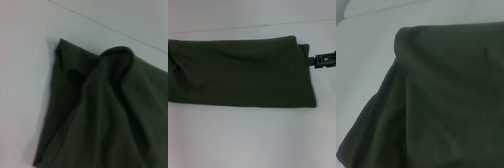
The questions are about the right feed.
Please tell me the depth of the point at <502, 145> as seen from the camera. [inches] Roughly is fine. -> 18 in
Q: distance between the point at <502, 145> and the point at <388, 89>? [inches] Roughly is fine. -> 7 in
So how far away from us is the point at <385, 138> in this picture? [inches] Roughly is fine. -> 22 in
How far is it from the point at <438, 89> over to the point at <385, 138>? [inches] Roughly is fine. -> 3 in
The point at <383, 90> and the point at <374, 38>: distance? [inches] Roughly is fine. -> 8 in
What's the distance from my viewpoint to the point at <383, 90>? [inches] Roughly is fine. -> 23 in
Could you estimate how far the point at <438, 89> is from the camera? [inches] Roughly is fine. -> 21 in
